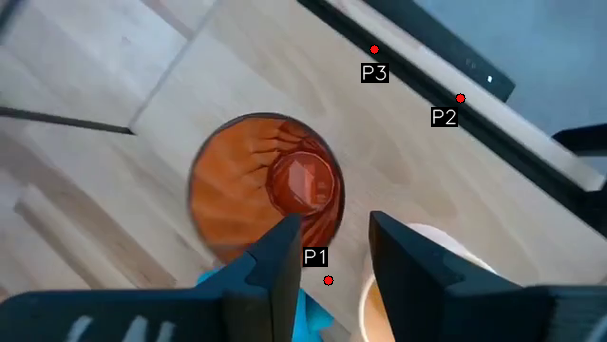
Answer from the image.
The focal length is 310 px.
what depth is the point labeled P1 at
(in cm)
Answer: 27.7cm
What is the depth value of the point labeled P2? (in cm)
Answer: 26.3cm
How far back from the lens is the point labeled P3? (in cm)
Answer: 27.1cm
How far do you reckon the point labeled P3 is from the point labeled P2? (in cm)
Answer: 8.6cm
